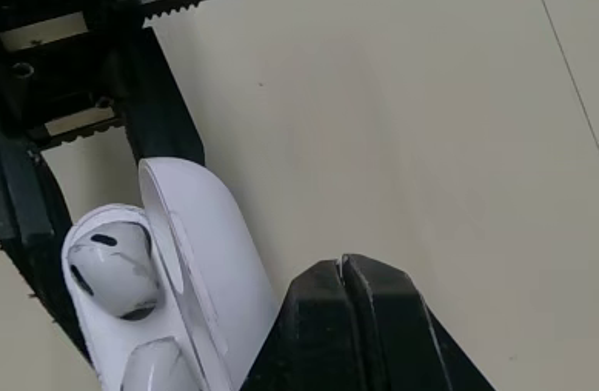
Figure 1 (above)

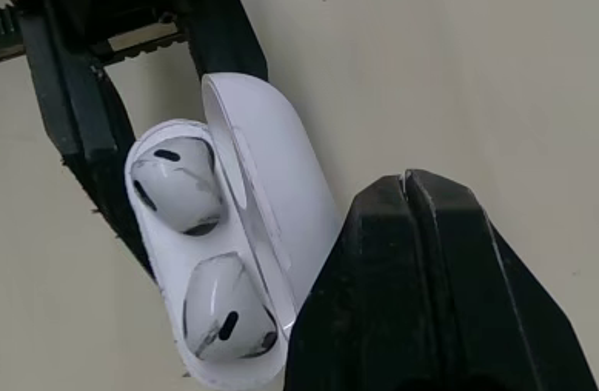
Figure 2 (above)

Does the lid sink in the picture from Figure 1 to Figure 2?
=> No.
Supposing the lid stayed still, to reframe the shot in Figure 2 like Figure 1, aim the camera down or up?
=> Up.
